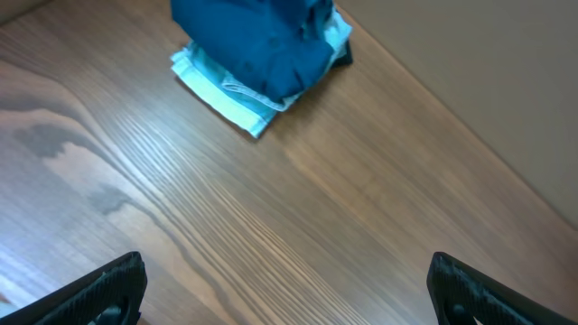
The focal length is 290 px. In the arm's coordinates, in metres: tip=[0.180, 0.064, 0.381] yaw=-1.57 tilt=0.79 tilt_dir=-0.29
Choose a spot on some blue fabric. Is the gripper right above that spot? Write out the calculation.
Blue fabric: at (247, 32)
Going straight down, the gripper lands at: (216, 253)
Error right in the image ≈ 0.015 m
Error up in the image ≈ 0.330 m
Image right, in the arm's axes = (cos(yaw), sin(yaw)) = (cos(-1.57), sin(-1.57)) = (0.001, -1.000)
Image up, in the arm's axes = (-sin(yaw), cos(yaw)) = (1.000, 0.001)
Move = error right * image right + error up * image up = 0.015 * (0.001, -1.000) + 0.330 * (1.000, 0.001) = (0.330, -0.015) m
Target = tip + move = (0.180, 0.064) + (0.330, -0.015) = (0.510, 0.049) m
Length of the move = sqrt(0.330^2 + (-0.015)^2) = 0.330 m
Lined up (within 0.02 m)? 0.330 >= 0.02, so no
